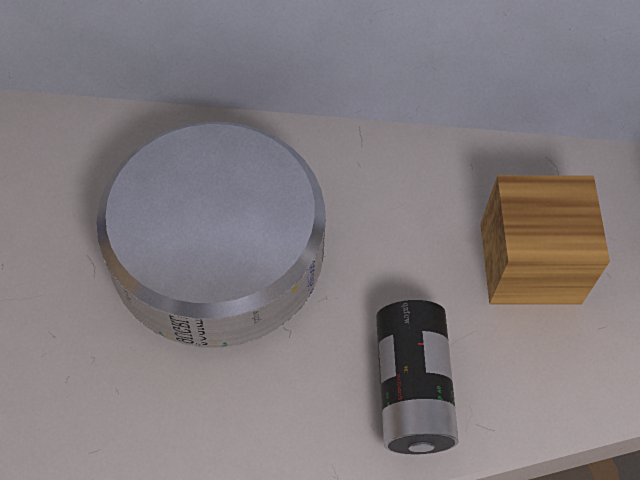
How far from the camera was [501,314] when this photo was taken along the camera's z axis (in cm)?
35.6

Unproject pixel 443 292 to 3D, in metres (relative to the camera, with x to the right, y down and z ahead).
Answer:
(0.049, 0.021, 0.360)

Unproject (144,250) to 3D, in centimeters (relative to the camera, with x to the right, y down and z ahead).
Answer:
(-6.3, 0.4, 32.7)

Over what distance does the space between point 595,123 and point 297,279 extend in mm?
154

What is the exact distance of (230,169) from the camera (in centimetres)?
34.4

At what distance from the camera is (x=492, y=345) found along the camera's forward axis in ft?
1.147

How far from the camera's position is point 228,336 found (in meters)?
0.334

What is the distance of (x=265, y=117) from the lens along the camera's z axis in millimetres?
399

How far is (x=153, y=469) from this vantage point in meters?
0.324

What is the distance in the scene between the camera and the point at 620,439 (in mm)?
334

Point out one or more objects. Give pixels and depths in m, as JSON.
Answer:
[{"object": "block", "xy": [543, 239], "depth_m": 0.330}, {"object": "can", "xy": [213, 233], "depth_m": 0.331}]

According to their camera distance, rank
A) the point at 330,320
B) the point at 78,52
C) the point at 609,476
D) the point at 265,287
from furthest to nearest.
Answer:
the point at 609,476 → the point at 78,52 → the point at 330,320 → the point at 265,287

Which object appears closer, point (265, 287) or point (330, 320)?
point (265, 287)

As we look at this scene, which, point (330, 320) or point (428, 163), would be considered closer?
point (330, 320)

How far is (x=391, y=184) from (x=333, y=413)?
0.103 metres

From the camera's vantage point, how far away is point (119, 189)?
33.9 centimetres

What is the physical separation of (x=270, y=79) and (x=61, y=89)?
9.5 centimetres

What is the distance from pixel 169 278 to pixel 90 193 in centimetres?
7.8
